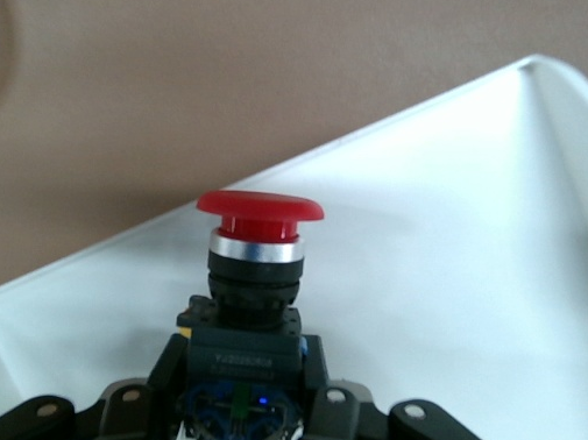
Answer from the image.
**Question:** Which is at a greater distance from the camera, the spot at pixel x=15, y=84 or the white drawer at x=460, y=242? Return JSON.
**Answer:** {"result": "spot at pixel x=15, y=84"}

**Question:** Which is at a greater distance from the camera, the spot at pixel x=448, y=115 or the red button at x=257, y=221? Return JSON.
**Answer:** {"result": "spot at pixel x=448, y=115"}

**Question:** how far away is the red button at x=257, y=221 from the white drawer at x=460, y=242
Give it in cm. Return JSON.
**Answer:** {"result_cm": 9.5}

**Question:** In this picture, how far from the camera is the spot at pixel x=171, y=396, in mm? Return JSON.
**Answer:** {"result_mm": 130}

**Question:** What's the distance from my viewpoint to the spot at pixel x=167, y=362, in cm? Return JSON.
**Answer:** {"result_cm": 13.8}

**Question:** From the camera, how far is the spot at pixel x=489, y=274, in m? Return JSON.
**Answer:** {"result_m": 0.186}

